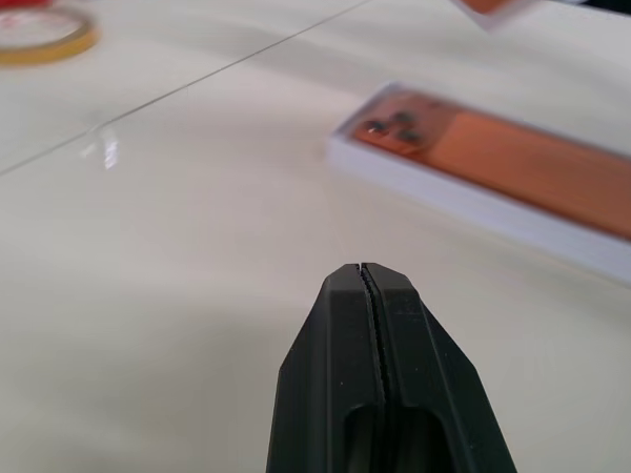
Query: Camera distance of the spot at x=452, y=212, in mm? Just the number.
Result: 238
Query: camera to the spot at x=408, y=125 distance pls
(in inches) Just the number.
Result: 10.4
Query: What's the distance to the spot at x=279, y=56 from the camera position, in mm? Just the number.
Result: 362
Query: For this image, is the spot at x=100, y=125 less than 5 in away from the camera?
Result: Nope
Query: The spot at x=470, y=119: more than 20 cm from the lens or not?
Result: Yep
